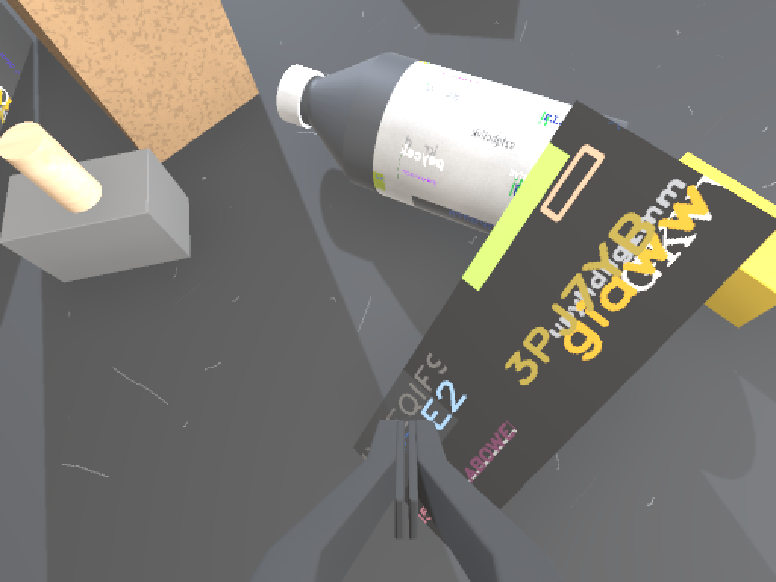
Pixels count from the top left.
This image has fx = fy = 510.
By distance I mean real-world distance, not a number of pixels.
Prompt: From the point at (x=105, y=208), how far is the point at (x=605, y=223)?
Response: around 220 mm

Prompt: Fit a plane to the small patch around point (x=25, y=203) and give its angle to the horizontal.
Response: around 0 deg

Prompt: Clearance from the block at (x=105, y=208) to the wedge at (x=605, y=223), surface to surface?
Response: around 138 mm

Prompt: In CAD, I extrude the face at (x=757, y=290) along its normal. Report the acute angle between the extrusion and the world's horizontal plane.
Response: around 1 deg

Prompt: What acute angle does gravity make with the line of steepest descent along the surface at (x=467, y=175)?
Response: around 37 deg

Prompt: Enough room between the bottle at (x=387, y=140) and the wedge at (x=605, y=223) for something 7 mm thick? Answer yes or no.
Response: no

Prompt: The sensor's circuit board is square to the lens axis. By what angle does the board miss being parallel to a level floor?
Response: around 24 deg

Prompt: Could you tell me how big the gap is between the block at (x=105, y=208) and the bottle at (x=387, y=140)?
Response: around 67 mm

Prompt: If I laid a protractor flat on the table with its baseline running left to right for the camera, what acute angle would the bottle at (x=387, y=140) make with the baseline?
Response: around 26 deg

